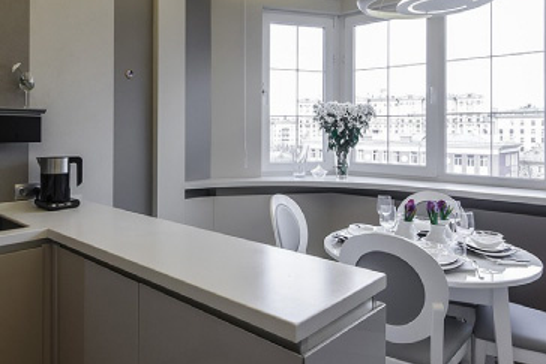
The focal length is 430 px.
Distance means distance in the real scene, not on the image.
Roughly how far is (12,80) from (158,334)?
5.79 ft

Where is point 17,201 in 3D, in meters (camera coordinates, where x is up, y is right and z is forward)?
(-0.10, -1.50, 2.34)

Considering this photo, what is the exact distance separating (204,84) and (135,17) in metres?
0.82

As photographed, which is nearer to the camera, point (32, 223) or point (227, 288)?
point (227, 288)

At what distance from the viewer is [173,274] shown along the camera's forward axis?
125 centimetres

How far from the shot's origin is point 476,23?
3405 mm

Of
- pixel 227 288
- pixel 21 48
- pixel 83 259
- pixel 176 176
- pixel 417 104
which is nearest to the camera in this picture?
pixel 227 288

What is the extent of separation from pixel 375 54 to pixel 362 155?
3.06 feet

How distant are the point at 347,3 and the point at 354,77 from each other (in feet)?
2.25

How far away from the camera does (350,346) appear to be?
45.6 inches

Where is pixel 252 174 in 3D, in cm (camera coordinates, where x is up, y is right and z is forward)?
(9, -21, 375)

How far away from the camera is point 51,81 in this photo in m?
2.38

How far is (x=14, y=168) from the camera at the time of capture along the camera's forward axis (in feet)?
7.54

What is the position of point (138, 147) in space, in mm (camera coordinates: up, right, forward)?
(266, -989, 2970)

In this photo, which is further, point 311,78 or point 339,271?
point 311,78

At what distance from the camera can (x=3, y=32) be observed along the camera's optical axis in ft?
6.99

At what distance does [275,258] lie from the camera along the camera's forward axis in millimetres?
1461

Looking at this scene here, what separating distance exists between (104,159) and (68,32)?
2.76ft

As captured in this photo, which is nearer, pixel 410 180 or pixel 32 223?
pixel 32 223

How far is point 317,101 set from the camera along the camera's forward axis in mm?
4026

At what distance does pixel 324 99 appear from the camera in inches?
160

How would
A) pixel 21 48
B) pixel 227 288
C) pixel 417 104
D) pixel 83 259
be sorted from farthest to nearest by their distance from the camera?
pixel 417 104, pixel 21 48, pixel 83 259, pixel 227 288

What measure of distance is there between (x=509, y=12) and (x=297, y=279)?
3.06 meters
